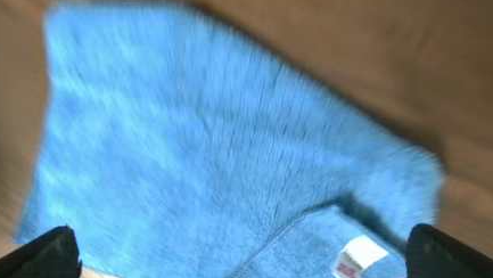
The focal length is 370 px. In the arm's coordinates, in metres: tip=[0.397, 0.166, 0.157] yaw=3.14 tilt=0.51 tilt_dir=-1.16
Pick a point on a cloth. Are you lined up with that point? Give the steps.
Cloth: at (215, 172)
Where the gripper would land: (290, 176)
Gap right in the image ~ -0.056 m
Gap up in the image ~ 0.001 m
Image right, in the arm's axes = (cos(yaw), sin(yaw)) = (cos(3.14), sin(3.14)) = (-1.000, 0.002)
Image up, in the arm's axes = (-sin(yaw), cos(yaw)) = (-0.002, -1.000)
Move = gap right * image right + gap up * image up = -0.056 * (-1.000, 0.002) + 0.001 * (-0.002, -1.000) = (0.056, -0.001) m
Goal = tip + move = (0.397, 0.166) + (0.056, -0.001) = (0.453, 0.165) m
Distance to move = sqrt(0.056**2 + (-0.001)**2) = 0.056 m
Lined up (within 0.02 m)? 0.056 >= 0.02, so no
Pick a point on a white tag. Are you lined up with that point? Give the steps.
White tag: at (362, 252)
Where the gripper would land: (290, 176)
Gap right in the image ~ 0.048 m
Gap up in the image ~ -0.050 m
Image right, in the arm's axes = (cos(yaw), sin(yaw)) = (cos(3.14), sin(3.14)) = (-1.000, 0.002)
Image up, in the arm's axes = (-sin(yaw), cos(yaw)) = (-0.002, -1.000)
Move = gap right * image right + gap up * image up = 0.048 * (-1.000, 0.002) + (-0.050) * (-0.002, -1.000) = (-0.048, 0.050) m
Goal = tip + move = (0.397, 0.166) + (-0.048, 0.050) = (0.349, 0.216) m
Distance to move = sqrt((-0.048)**2 + 0.050**2) = 0.069 m
Lined up (within 0.02 m)? 0.069 >= 0.02, so no
